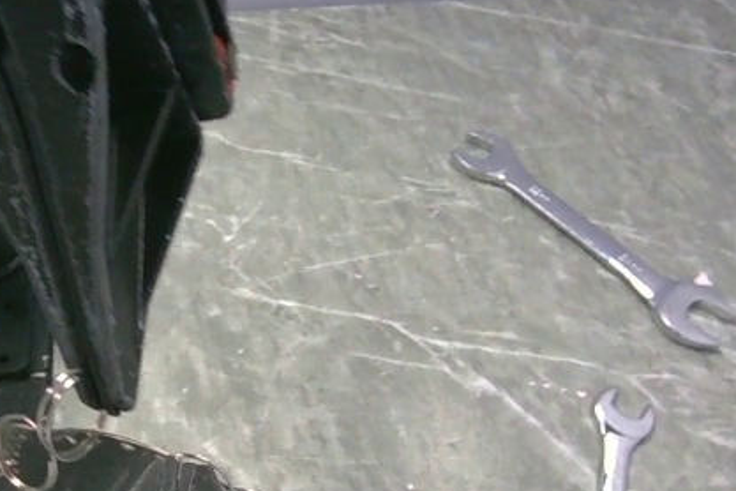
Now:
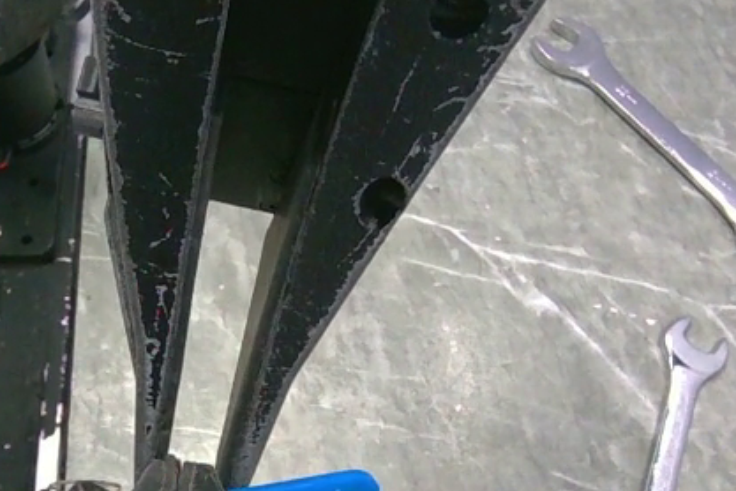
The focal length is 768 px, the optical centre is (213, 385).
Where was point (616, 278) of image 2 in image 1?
[547, 356]
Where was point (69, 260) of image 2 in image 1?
[43, 375]
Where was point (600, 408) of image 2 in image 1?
[543, 477]
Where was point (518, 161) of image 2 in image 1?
[448, 258]
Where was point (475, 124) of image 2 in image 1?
[407, 228]
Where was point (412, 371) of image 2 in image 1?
[365, 456]
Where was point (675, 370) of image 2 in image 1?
[607, 436]
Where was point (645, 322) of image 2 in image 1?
[576, 395]
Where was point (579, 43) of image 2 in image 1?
[494, 151]
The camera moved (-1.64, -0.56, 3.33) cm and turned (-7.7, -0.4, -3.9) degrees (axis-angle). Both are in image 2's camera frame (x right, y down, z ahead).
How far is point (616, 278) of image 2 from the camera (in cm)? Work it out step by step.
Same point in image 1: (547, 356)
Lens distortion: small
With the camera's turn undone = (547, 356) rotated by (7.7, 0.4, 3.9) degrees = (562, 275)
Shift in x = 562 - 616 = -54 px
Pixels from centre = 562 - 213 = 349 px
Depth = (focal length * move right - pixels from centre * move ahead) / shift = (768 * (-1.64) - 349 * 3.33) / (-54) = (-1259.52 - 1162.17) / (-54) = -2421.69 / (-54) = 44.8 cm
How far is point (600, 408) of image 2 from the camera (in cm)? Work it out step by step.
Same point in image 1: (543, 477)
Lens distortion: small
With the camera's turn undone = (543, 477) rotated by (7.7, 0.4, 3.9) degrees = (543, 396)
Shift in x = 543 - 600 = -57 px
Pixels from centre = 543 - 213 = 330 px
Depth = (focal length * move right - pixels from centre * move ahead) / shift = (768 * (-1.64) - 330 * 3.33) / (-57) = (-1259.52 - 1098.9) / (-57) = -2358.42 / (-57) = 41.4 cm
